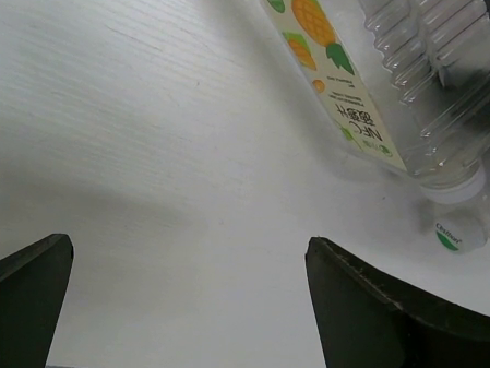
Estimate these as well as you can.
Operator: Would a hand coming straight in from the right edge of the frame pass the white cap seen at 458,230's horizontal position before reaching the bottle seen at 381,13's?
Robot: yes
Operator: If this image had been mistakenly mirrored left-to-right, on which side of the bottle seen at 381,13 would the white cap seen at 458,230 appear, right or left?
Robot: left
Operator: After applying np.flipud to the image, which would appear lower, the bottle seen at 381,13 or the white cap seen at 458,230?
Robot: the bottle
Operator: If the true camera distance of the white cap seen at 458,230 were mistakenly recorded as the distance of the bottle seen at 381,13, would the recorded value for the bottle seen at 381,13 be too low or too high?
Robot: too high
